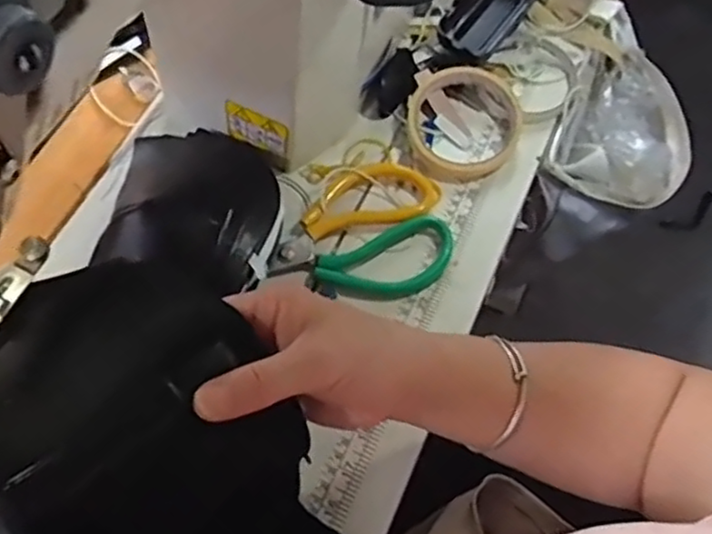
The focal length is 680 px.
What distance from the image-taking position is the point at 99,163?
1.669 ft

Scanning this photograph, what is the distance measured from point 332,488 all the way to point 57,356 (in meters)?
0.206

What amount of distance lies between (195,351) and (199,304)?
0.073 ft

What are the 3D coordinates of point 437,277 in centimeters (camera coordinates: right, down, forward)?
(5.9, 0.8, 48.9)

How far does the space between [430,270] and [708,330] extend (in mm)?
1194

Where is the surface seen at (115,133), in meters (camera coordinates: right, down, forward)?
(-0.182, -0.101, 0.520)

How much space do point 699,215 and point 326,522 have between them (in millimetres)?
1200

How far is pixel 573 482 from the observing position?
1.312 feet

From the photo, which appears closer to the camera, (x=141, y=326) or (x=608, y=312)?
(x=141, y=326)

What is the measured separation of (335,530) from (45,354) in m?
0.216

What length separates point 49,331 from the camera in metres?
0.284

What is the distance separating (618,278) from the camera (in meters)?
1.426

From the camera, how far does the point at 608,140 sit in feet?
1.871

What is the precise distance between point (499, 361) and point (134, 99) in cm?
34.8

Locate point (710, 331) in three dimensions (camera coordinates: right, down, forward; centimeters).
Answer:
(75.9, 13.7, 144.2)

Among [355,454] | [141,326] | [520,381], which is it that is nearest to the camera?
[141,326]

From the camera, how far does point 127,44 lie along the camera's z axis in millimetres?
539

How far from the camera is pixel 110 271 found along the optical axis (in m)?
0.301

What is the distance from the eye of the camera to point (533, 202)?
21.93 inches

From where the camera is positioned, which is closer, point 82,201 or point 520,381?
point 520,381

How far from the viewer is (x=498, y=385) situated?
35.9 centimetres

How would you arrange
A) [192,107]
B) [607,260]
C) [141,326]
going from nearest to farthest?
1. [141,326]
2. [192,107]
3. [607,260]

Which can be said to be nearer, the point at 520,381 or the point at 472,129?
the point at 520,381
